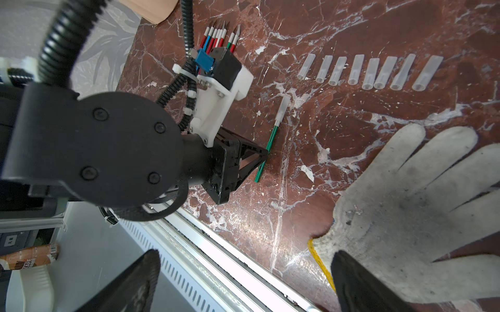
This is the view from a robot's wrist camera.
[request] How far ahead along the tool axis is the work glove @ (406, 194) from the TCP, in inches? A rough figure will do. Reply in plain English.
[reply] The work glove @ (406, 194) lies ahead of the gripper tips, along the gripper axis, by 4 inches.
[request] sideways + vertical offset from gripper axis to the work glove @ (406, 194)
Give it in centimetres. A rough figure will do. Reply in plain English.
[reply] In the tool frame, pointing the fingers straight at the work glove @ (406, 194) calls for a shift of 19 centimetres to the right and 4 centimetres down.
